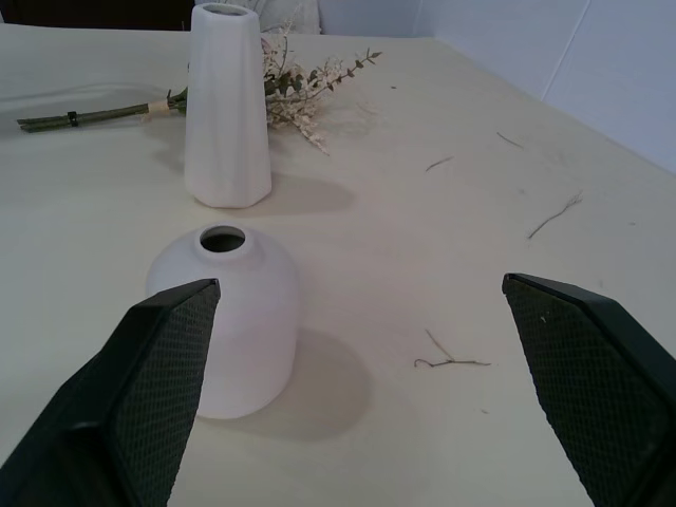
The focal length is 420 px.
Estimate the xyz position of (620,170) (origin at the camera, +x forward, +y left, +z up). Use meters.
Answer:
(0.517, -0.362, 0.103)

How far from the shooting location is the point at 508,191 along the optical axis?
0.431m

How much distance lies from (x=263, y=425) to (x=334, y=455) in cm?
3.8

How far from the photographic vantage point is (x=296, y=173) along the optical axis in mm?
392

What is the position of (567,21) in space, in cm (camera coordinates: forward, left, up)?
(62.6, -35.8, 35.2)

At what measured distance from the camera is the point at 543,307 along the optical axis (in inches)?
3.39

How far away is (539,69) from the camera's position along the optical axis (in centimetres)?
68.5

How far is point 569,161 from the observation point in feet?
1.677

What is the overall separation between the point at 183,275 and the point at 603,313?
0.467 ft

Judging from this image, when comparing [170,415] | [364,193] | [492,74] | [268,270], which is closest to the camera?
[170,415]

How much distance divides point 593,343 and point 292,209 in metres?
0.296

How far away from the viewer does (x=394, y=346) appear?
0.259 m

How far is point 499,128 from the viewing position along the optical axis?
1.823 ft

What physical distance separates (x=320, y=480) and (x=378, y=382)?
6.3cm

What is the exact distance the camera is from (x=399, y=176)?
418mm

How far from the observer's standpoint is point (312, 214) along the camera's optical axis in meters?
0.350

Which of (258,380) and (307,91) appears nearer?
(258,380)

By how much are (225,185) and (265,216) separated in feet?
0.131

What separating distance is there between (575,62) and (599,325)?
2.347 ft

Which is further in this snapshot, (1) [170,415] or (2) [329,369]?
(2) [329,369]

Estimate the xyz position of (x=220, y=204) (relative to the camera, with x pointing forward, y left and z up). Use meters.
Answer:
(0.334, 0.090, 0.039)

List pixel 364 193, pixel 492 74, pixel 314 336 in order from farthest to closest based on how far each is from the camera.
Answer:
pixel 492 74
pixel 364 193
pixel 314 336
